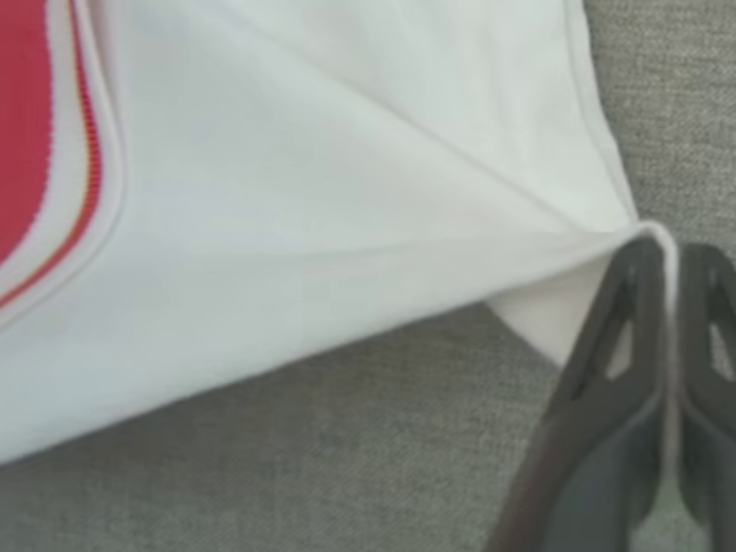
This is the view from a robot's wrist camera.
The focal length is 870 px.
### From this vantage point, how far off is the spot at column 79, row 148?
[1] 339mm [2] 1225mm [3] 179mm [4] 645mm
[3] 179mm

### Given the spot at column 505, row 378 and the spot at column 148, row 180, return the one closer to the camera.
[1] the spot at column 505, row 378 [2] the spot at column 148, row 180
[1] the spot at column 505, row 378

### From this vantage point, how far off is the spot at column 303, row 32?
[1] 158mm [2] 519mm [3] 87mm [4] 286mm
[1] 158mm

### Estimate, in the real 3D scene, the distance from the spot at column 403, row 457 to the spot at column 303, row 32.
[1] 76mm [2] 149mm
[1] 76mm

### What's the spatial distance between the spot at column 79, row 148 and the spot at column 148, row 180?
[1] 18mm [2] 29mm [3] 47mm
[1] 18mm

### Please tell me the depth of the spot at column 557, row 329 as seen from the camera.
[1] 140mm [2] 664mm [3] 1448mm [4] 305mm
[1] 140mm

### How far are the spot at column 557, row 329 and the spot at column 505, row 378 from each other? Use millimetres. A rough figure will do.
13mm

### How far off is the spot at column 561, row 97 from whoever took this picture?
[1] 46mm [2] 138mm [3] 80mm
[2] 138mm

